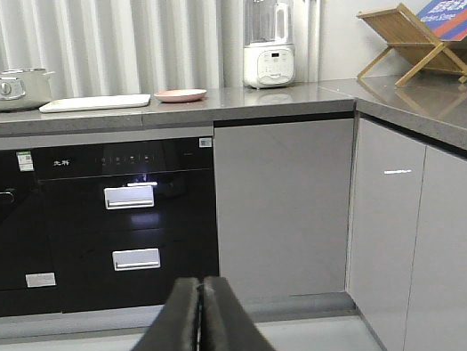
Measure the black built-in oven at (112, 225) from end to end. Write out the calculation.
Actual size ≈ 57.1 cm
Opposite edges: (49, 230), (216, 217)
Size in the image = √((216 - 49)² + (230 - 217)²) = 168 px
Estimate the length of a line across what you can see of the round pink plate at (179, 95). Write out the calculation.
Actual size ≈ 17.9 cm
Opposite edges: (154, 95), (204, 95)
Size in the image = 204 - 154 = 50 px
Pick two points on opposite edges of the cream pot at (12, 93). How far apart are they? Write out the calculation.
Actual size ≈ 13.9 cm
Opposite edges: (11, 69), (14, 109)
Size in the image = √((14 - 11)² + (109 - 69)²) = 40 px
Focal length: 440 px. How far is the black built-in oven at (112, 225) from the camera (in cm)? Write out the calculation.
Depth = focal length · actual size / size in the image = 440 · 57.1 / 168 = 149.5 cm
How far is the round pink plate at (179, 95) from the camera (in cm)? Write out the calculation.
Depth = focal length · actual size / size in the image = 440 · 17.9 / 50 = 157.5 cm
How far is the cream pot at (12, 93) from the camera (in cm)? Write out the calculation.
Depth = focal length · actual size / size in the image = 440 · 13.9 / 40 = 152.9 cm
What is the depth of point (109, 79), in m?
1.965
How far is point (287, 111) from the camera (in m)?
1.396
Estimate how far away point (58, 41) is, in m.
1.936
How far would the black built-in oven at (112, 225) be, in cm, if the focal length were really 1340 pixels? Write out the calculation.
Depth = focal length · actual size / size in the image = 1340 · 57.1 / 168 = 455.4 cm
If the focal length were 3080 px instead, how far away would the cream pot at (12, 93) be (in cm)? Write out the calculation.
Depth = focal length · actual size / size in the image = 3080 · 13.9 / 40 = 1070.3 cm
